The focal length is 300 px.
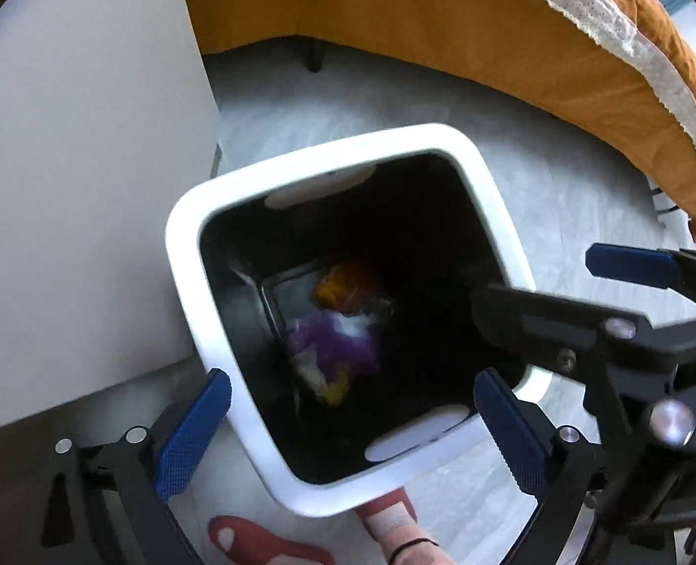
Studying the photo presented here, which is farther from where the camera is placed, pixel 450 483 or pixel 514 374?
pixel 450 483

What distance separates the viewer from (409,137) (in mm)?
195

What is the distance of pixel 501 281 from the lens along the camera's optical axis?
189 millimetres

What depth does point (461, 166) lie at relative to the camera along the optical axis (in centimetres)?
19.1

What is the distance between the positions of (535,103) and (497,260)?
51.9 cm

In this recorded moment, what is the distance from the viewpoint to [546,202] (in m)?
0.570

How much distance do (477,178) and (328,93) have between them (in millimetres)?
465

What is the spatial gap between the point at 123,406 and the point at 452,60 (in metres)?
0.832

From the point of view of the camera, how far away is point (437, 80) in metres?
0.561

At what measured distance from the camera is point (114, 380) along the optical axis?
0.162 meters

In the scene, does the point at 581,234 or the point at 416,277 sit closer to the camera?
the point at 416,277

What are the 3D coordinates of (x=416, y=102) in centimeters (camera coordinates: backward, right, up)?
(-54.3, 14.4, 38.5)

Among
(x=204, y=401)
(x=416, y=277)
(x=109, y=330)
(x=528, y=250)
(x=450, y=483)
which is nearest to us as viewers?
(x=204, y=401)

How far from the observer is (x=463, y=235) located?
21.4cm

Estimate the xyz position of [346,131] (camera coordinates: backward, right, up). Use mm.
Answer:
(-510, -3, 282)

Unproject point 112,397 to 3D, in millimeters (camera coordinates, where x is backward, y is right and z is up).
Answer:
(-382, -424, -202)

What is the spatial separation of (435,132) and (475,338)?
0.548 ft

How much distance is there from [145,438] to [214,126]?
1.346ft

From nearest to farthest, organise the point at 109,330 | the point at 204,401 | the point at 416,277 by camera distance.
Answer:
1. the point at 204,401
2. the point at 109,330
3. the point at 416,277

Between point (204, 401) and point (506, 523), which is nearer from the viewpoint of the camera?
point (204, 401)

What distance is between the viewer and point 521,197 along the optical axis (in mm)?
557

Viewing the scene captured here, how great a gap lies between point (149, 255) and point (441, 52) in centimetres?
51.3

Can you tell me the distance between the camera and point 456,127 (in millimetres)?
550
